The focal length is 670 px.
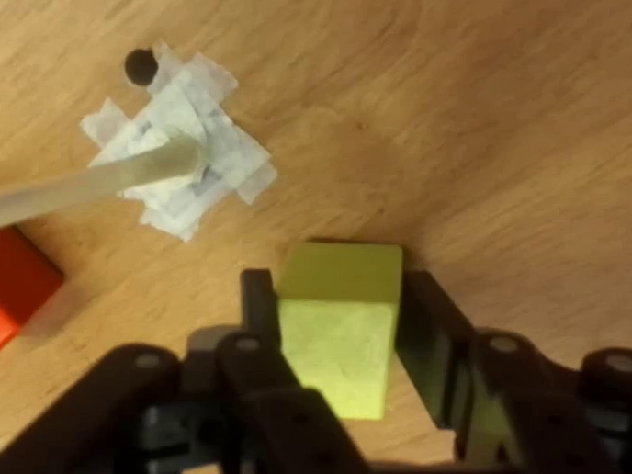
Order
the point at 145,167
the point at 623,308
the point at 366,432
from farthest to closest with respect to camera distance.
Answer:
the point at 366,432, the point at 623,308, the point at 145,167

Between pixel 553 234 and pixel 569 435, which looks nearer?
pixel 569 435

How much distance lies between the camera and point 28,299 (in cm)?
18.5

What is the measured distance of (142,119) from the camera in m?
0.174

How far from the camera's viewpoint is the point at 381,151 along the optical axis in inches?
6.67

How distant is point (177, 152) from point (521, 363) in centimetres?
9.3

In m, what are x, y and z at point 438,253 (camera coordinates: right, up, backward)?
(0.031, -0.004, -0.179)

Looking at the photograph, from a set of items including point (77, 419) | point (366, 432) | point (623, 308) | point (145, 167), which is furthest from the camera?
point (366, 432)

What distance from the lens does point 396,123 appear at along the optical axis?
166 millimetres

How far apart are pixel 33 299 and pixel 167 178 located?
5.3 cm

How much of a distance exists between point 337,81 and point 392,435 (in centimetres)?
10.8

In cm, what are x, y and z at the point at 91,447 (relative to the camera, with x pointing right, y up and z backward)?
(-3.2, -3.0, -9.3)

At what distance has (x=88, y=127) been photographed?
17.7 cm

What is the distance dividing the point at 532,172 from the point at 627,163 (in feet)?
0.063

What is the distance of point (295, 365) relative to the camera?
0.525 ft

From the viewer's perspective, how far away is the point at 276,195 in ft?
0.587

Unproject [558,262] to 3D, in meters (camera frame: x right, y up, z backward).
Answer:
(0.058, -0.006, -0.175)

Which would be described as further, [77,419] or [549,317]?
[549,317]

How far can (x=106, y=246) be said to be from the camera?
19.4cm

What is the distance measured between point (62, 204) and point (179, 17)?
59 millimetres

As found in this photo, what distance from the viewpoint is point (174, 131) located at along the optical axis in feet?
0.572

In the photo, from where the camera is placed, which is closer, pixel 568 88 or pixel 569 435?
pixel 569 435

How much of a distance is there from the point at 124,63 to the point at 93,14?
0.047 ft
